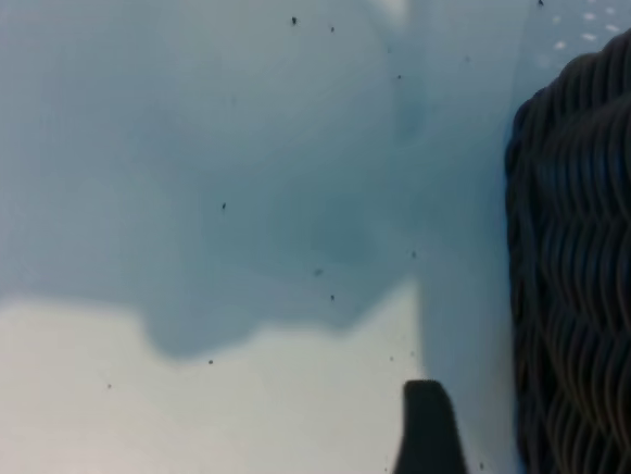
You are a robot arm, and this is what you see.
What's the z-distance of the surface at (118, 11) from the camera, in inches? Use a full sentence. The distance between the lens and the surface at (118, 11) is 6.7 inches.
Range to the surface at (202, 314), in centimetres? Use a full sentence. The depth of the surface at (202, 314) is 18.7 centimetres.
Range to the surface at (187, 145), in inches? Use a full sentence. The z-distance from the camera to the surface at (187, 145) is 7.1 inches.
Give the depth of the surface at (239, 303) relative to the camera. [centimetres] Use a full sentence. The range from the camera to the surface at (239, 303) is 19.0 centimetres.
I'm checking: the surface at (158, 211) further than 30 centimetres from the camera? No
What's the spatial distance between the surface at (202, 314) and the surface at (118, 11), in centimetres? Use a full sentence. The direct distance between the surface at (202, 314) and the surface at (118, 11) works out to 9.8 centimetres.
